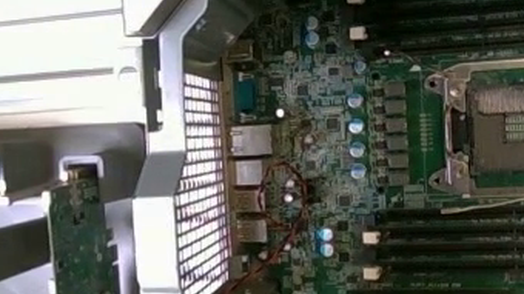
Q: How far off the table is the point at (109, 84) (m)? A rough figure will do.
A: 0.00
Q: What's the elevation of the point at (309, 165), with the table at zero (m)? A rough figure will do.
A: 0.02
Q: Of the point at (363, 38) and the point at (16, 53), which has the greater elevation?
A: point at (363, 38)
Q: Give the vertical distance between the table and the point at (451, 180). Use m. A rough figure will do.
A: 0.02
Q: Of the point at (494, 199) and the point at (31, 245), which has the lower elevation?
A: point at (494, 199)
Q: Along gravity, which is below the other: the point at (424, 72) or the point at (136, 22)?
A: point at (424, 72)
